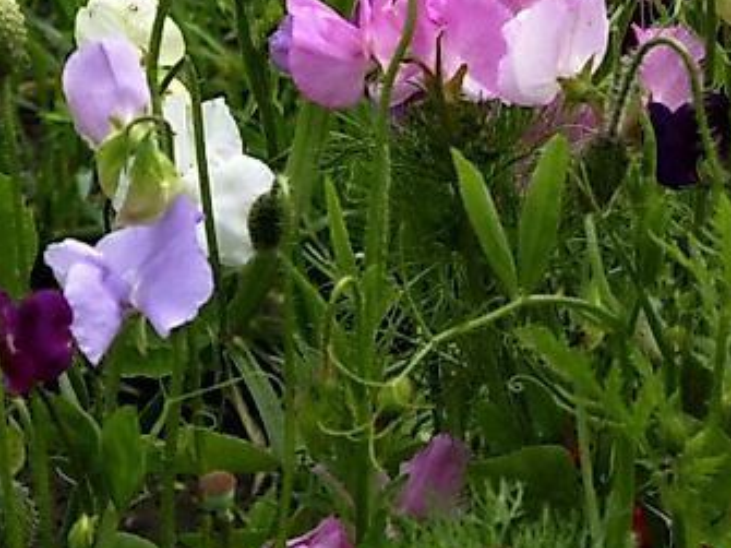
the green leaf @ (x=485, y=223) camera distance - 40.3 in
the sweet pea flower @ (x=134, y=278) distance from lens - 39.4 in
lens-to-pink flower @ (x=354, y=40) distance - 41.2 in
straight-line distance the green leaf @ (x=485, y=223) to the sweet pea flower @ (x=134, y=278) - 3.5 in
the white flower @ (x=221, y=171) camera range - 41.1 in
